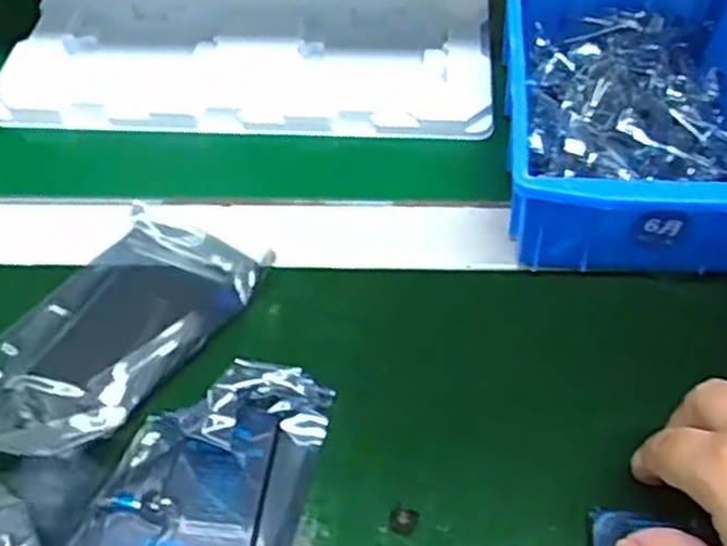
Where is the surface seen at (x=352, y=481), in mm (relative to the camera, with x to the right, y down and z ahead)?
(-4, 83, 331)

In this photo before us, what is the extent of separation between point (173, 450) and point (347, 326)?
0.09 m

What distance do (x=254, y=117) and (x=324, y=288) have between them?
0.414 ft

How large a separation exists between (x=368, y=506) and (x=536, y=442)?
0.07m

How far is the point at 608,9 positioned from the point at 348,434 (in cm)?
28.8

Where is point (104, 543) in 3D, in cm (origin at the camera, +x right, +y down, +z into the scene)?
(-9.3, 9.8, 31.1)

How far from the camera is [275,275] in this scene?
0.40 m

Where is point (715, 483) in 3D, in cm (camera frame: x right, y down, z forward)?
(10.8, 6.5, 24.1)

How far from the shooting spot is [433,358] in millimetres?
369

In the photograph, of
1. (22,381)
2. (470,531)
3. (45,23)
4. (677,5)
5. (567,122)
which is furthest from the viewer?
(45,23)

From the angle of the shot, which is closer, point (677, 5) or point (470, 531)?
point (470, 531)

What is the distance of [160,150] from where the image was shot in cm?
49.6

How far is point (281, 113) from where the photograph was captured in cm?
46.4

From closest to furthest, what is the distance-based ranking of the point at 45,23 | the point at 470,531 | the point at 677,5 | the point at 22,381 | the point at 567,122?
the point at 470,531 < the point at 22,381 < the point at 567,122 < the point at 677,5 < the point at 45,23

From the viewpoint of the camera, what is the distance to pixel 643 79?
1.354 feet

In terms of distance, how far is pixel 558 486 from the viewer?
12.77 inches

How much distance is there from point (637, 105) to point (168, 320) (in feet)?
0.82

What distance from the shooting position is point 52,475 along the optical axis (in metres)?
0.33

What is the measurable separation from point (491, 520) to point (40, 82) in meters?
0.35

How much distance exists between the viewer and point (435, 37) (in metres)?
0.50

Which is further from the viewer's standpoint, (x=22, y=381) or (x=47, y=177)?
(x=47, y=177)

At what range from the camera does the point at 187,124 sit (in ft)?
1.55

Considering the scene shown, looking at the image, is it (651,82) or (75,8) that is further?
(75,8)
